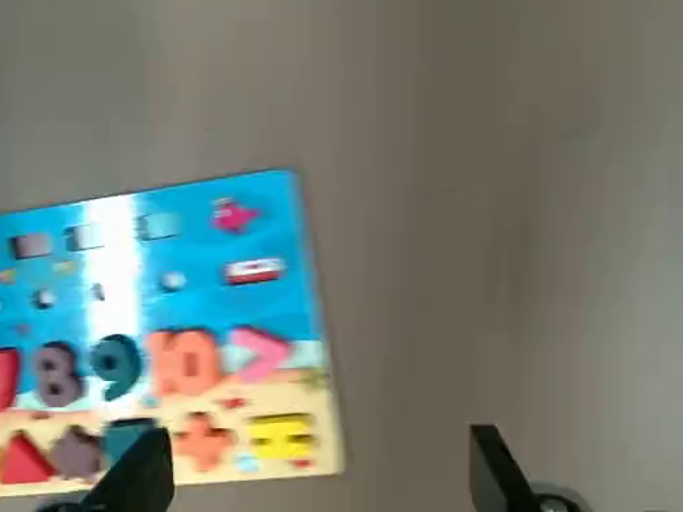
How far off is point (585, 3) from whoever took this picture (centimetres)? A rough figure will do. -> The camera is separated from point (585, 3) by 24cm.
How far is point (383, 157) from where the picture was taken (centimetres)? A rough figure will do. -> From where the picture was taken, point (383, 157) is about 27cm away.
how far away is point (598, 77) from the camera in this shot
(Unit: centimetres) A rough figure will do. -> The distance between the lens and point (598, 77) is 25cm.
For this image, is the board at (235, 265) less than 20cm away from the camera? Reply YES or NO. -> NO
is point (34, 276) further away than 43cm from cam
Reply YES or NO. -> NO
